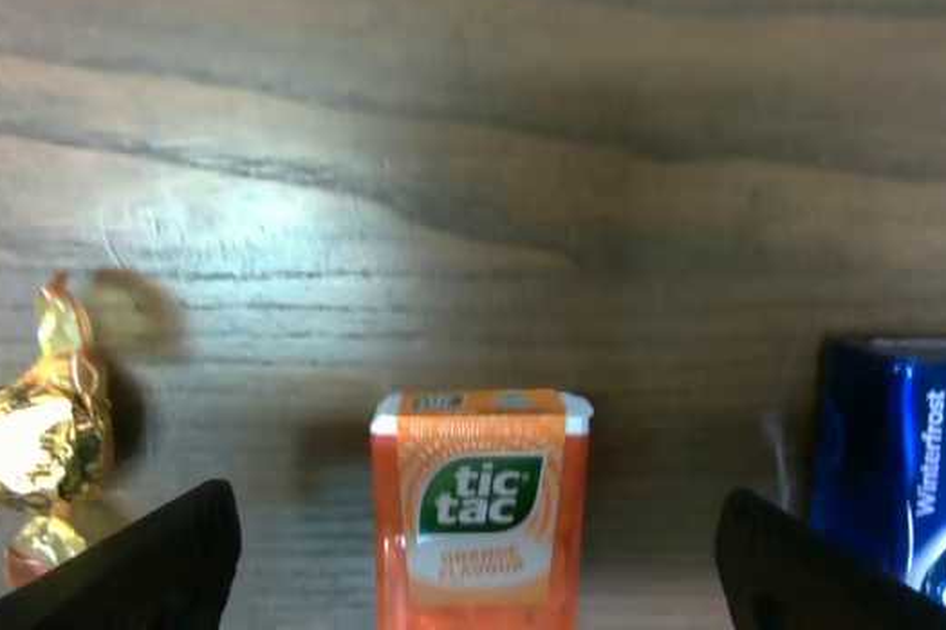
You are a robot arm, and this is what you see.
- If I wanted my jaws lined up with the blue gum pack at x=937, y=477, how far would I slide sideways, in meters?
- 0.082 meters right
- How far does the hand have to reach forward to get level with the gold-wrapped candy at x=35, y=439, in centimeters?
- 0.7 centimeters
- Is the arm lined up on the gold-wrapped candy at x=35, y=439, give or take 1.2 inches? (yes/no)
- no
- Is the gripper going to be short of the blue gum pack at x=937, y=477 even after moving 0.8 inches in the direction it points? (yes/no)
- no
